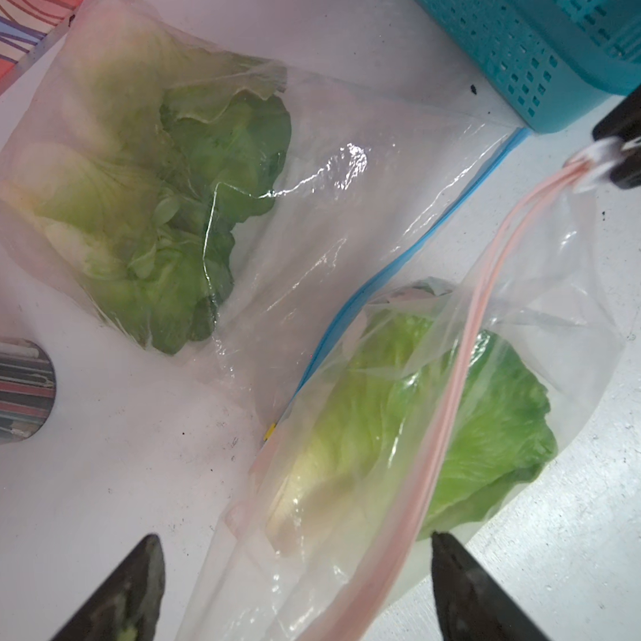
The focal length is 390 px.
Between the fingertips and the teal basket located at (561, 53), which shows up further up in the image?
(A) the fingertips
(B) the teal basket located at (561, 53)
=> B
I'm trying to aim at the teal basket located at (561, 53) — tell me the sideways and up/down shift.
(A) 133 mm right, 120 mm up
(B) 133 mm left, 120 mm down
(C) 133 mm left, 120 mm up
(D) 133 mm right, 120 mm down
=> A
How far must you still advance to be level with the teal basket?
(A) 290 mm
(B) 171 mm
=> B
